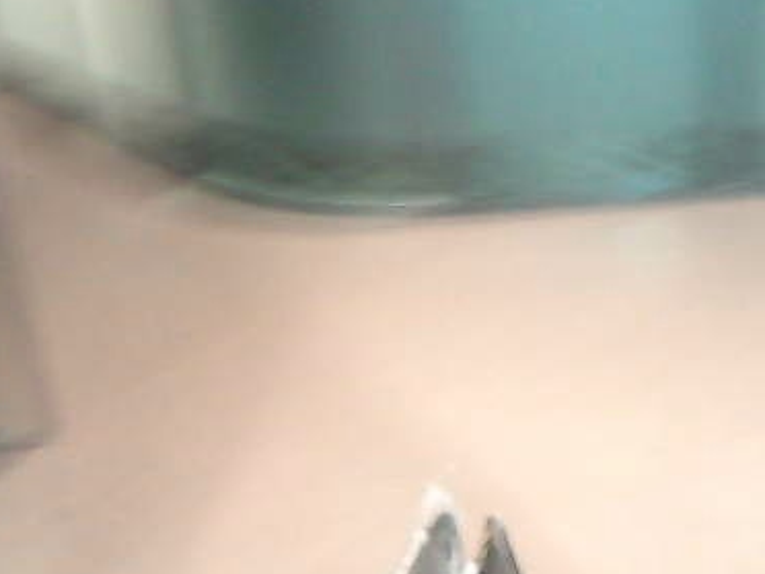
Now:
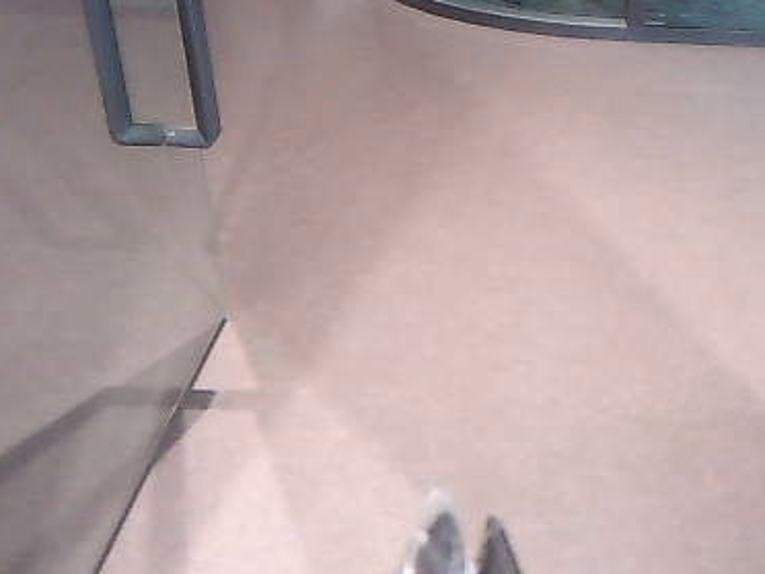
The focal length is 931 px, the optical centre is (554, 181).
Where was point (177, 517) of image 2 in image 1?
out of view
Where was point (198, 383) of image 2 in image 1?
out of view
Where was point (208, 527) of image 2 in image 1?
out of view
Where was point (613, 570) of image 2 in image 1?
out of view
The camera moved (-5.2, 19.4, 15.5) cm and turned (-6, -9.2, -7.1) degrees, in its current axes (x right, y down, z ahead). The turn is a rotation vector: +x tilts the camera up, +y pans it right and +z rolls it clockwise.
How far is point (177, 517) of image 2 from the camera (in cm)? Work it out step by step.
In image 1: out of view, so can't triangulate
Estimated depth: about 120.0 cm
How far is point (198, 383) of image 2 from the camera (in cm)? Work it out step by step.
In image 1: out of view, so can't triangulate
Estimated depth: about 142.3 cm
